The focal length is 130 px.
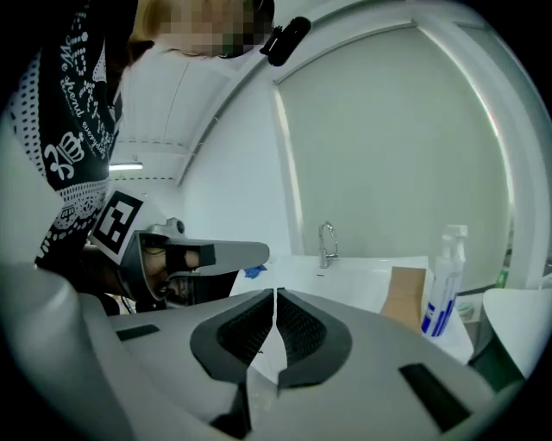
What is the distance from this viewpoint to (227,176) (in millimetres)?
1371

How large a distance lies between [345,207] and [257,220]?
69.6 centimetres

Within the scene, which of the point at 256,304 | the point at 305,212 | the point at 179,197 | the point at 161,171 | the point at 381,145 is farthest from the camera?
the point at 179,197

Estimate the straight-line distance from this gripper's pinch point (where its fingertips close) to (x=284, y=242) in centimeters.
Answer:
83.4

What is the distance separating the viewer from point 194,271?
4.25 inches

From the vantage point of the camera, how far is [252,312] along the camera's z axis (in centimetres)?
7.6

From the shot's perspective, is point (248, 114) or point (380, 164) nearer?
point (380, 164)

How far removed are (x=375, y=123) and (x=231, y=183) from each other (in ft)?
4.405

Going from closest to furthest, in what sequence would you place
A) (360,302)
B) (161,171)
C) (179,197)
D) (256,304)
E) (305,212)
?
1. (256,304)
2. (360,302)
3. (305,212)
4. (161,171)
5. (179,197)

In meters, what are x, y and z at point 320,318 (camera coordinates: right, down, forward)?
(0.025, 0.052, 0.061)

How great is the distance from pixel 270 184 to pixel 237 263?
2.982 ft

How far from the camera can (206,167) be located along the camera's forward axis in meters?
1.770

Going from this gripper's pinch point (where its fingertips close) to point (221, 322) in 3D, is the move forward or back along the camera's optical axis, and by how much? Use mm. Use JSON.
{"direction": "back", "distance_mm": 50}

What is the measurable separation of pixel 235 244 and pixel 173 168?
12.867 ft

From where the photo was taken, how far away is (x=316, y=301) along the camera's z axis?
81 millimetres

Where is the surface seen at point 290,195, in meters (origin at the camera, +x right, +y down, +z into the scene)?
(0.107, -0.228, 0.943)

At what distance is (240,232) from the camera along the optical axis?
1300 millimetres

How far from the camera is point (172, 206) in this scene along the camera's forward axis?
3183 millimetres

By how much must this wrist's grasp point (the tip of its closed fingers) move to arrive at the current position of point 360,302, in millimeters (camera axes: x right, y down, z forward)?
(352, 260, 319)

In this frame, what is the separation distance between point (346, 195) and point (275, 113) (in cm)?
90.6

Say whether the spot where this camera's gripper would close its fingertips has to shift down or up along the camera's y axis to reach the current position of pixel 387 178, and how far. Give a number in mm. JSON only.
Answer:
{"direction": "up", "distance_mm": 327}

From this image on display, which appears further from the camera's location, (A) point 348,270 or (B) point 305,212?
(B) point 305,212

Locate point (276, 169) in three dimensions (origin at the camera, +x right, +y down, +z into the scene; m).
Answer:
(0.004, -0.418, 0.910)

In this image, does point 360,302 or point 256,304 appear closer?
point 256,304

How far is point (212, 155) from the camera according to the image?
1.609 metres

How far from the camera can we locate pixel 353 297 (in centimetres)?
47.0

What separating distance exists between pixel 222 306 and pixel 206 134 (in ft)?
8.341
